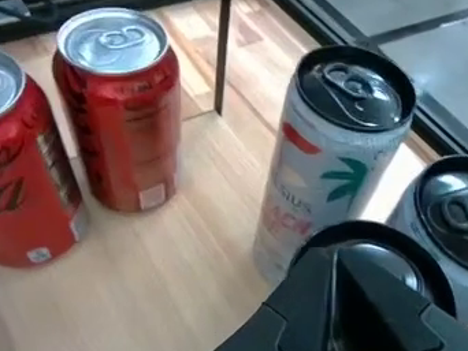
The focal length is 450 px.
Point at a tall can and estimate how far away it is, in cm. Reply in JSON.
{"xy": [351, 97], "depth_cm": 19.0}
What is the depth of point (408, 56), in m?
2.052
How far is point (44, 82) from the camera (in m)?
0.425
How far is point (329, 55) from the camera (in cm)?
20.4
